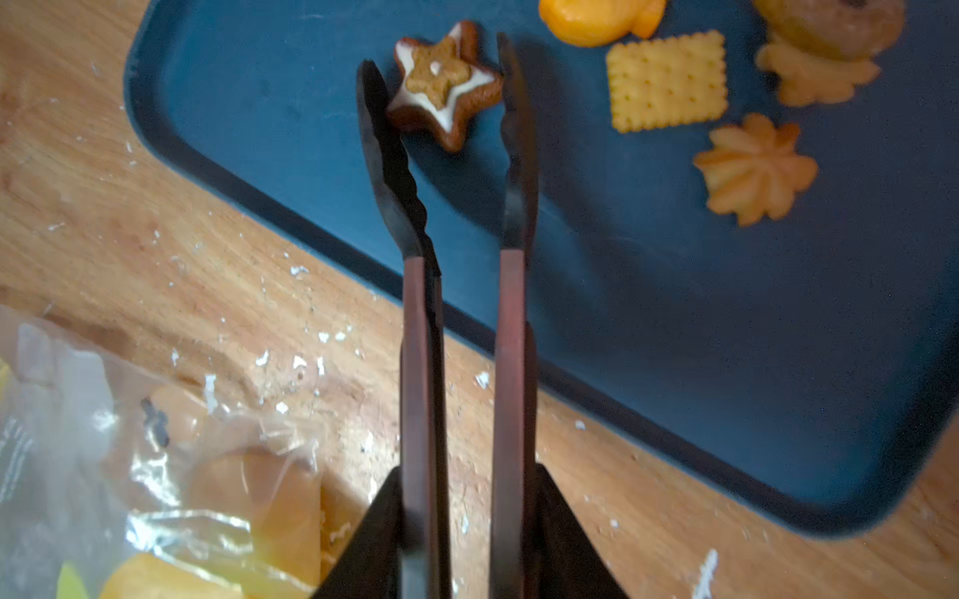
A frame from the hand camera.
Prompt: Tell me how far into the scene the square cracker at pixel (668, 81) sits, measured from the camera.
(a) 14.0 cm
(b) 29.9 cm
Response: a

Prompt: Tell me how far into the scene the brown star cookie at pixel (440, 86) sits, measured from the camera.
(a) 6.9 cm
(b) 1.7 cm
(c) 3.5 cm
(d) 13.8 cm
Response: d

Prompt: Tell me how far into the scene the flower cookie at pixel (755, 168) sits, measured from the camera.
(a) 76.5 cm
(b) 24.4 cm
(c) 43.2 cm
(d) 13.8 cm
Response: d

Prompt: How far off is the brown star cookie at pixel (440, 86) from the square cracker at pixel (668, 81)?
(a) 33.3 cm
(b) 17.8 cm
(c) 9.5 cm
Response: c

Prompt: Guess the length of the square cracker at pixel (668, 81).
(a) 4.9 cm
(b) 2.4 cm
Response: a

